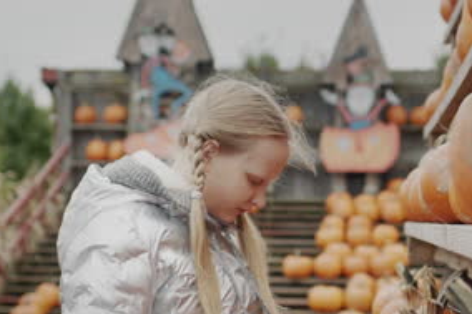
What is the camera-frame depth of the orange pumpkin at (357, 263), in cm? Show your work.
Edges: (343, 265), (368, 265)
True span across the view ≈ 27.9 cm
Apparent span = 368 − 343 = 25 px
Focal length ≈ 680 px
Depth = focal length × true span ÷ apparent span = 680 × 27.9 ÷ 25 = 758.9 cm
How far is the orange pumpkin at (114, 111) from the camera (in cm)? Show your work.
Edges: (102, 113), (127, 113)
True span across the view ≈ 36.0 cm
Apparent span = 127 − 102 = 25 px
Depth = focal length × true span ÷ apparent span = 680 × 36.0 ÷ 25 = 979.2 cm
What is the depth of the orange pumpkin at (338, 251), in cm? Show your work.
Edges: (329, 244), (350, 254)
True span across the view ≈ 26.6 cm
Apparent span = √((350 − 329)² + (254 − 244)²) = 23 px
Depth = focal length × true span ÷ apparent span = 680 × 26.6 ÷ 23 = 786.4 cm
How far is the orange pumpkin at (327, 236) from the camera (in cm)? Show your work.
Edges: (314, 239), (344, 234)
True span across the view ≈ 34.8 cm
Apparent span = √((344 − 314)² + (239 − 234)²) = 30 px
Depth = focal length × true span ÷ apparent span = 680 × 34.8 ÷ 30 = 788.8 cm
